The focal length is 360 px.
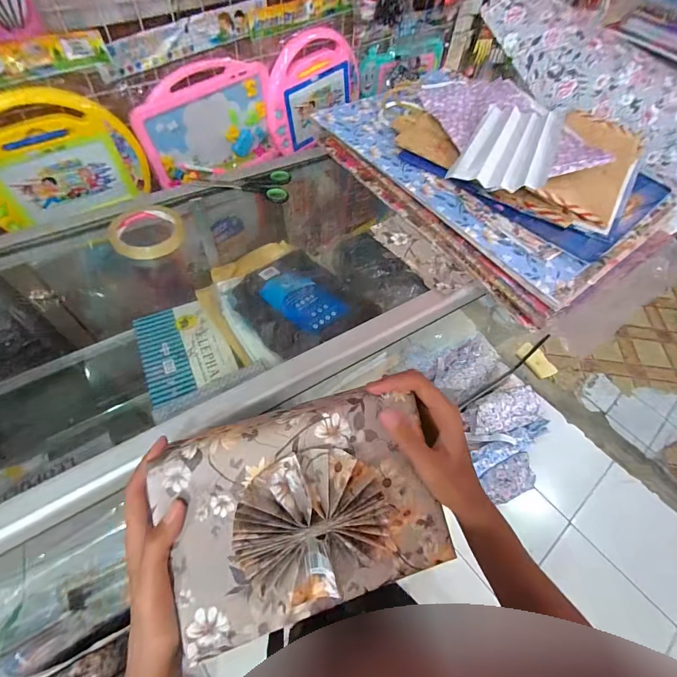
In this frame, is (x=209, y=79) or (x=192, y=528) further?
(x=209, y=79)

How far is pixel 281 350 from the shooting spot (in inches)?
22.43

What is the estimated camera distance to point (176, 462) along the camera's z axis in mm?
255

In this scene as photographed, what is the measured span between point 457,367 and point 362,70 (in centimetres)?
105.6

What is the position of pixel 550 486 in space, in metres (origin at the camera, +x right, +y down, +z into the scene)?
(0.847, 0.591, 1.437)

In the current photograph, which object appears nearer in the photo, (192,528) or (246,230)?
(192,528)

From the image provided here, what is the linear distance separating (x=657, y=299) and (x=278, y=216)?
192.8cm

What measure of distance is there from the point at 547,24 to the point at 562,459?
1412 millimetres

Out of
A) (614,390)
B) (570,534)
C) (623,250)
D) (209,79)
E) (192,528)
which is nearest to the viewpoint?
(192,528)

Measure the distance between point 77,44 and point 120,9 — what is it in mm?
94

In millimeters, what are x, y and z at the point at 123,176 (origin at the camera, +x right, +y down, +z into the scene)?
(-419, -315, 700)

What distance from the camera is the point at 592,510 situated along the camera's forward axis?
140.4cm

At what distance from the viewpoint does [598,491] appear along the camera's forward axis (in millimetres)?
1404

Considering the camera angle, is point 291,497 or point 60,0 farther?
point 60,0

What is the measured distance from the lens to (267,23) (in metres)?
0.70

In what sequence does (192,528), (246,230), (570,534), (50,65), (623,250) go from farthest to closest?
(570,534) → (246,230) → (50,65) → (623,250) → (192,528)

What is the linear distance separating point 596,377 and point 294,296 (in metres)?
1.63

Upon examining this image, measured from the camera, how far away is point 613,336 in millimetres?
1711

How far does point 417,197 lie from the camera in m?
0.53

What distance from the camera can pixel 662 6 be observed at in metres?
0.58

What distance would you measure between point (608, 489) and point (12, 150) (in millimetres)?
1986

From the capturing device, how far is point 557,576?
1.26m

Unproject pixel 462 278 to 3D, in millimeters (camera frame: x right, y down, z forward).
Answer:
(172, -83, 497)
